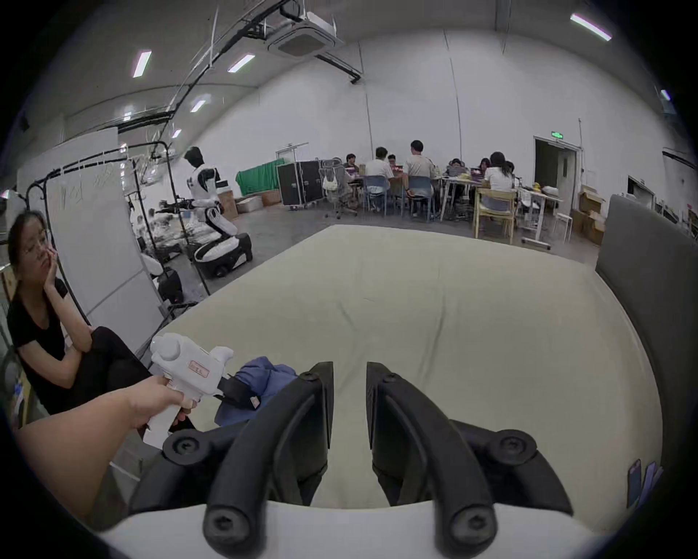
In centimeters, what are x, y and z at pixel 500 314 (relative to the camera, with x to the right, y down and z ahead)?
(49.6, 11.4, 55.7)

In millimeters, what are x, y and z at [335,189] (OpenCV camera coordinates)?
(-253, -1650, 3544)

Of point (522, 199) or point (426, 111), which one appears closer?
point (522, 199)

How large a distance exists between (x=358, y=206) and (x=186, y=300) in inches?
146.04

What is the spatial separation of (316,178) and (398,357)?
5913 mm

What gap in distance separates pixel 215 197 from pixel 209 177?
239mm

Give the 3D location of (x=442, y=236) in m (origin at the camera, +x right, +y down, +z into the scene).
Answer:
(0.599, -0.279, 1.221)

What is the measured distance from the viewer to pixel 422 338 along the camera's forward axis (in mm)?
535

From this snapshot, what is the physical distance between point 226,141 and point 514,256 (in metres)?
10.656

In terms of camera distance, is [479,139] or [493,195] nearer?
[493,195]

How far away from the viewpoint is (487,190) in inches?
82.74

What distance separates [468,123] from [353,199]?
3.926 m

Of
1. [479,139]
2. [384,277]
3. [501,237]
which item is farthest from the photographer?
[479,139]

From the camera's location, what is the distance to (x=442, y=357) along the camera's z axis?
0.471 meters

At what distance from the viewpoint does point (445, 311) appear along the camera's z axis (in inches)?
24.23

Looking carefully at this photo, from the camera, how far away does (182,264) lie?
2.956 metres

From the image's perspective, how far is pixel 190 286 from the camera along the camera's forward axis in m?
2.098

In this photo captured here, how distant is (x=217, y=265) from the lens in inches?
81.45

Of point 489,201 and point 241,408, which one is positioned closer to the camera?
point 241,408

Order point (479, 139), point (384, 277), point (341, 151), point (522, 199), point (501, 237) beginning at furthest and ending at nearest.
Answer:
1. point (341, 151)
2. point (479, 139)
3. point (522, 199)
4. point (501, 237)
5. point (384, 277)

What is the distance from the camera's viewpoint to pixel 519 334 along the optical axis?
1.543 feet

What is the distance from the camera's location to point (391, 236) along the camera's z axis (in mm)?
1276

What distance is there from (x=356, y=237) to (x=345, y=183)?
2.789 meters
